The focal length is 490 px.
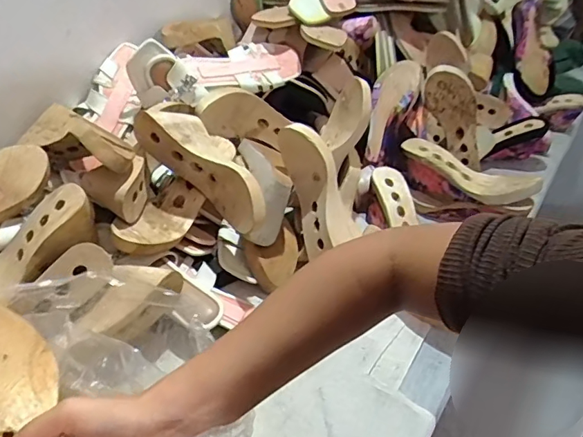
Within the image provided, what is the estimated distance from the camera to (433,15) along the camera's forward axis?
1.069 m

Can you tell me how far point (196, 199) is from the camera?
702mm

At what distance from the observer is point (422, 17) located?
1.069 metres

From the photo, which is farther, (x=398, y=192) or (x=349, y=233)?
(x=398, y=192)

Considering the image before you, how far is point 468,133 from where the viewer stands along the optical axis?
89.9 centimetres

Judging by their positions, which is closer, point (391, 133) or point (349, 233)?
point (349, 233)

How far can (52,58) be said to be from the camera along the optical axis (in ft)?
2.350

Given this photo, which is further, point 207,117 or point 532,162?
point 532,162

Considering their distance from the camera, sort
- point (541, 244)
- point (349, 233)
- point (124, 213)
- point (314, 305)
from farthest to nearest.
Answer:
point (349, 233), point (124, 213), point (314, 305), point (541, 244)

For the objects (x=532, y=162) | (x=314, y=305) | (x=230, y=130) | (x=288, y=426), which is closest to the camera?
(x=314, y=305)

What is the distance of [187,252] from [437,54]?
2.067 ft

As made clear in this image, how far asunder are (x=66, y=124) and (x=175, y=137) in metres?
0.160

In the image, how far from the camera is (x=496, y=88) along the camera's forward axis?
3.718ft

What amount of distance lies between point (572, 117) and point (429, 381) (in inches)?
31.17

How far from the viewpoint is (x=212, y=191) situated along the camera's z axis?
27.06 inches

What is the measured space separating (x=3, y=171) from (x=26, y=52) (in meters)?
0.176

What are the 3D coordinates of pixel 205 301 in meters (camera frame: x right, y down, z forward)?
(-0.113, 0.109, 0.637)

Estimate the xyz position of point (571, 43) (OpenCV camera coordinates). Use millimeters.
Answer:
(772, -483, 1343)

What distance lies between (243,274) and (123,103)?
1.098 feet

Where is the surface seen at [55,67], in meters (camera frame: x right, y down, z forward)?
(-0.351, -0.225, 0.727)

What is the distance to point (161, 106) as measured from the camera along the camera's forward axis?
0.724 metres

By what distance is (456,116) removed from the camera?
0.893 metres

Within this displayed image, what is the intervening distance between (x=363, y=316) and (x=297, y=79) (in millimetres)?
594
